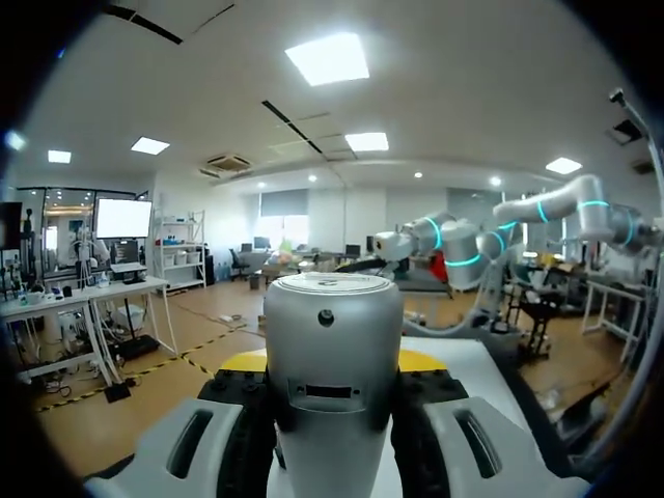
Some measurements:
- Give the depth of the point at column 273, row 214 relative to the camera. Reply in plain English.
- I'd estimate 5.29 m.
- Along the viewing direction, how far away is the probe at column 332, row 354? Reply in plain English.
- 0.07 m from the camera.
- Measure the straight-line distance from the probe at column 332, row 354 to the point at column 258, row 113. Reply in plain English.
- roughly 2.92 m
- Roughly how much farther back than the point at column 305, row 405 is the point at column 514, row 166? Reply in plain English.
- The gap is 2.82 m.
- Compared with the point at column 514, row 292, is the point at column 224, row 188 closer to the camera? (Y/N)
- N
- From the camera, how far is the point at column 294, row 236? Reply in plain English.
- The depth is 5.20 m.
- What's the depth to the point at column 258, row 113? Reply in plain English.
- Depth: 2.16 m.
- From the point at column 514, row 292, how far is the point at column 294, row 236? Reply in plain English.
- Just about 4.60 m.
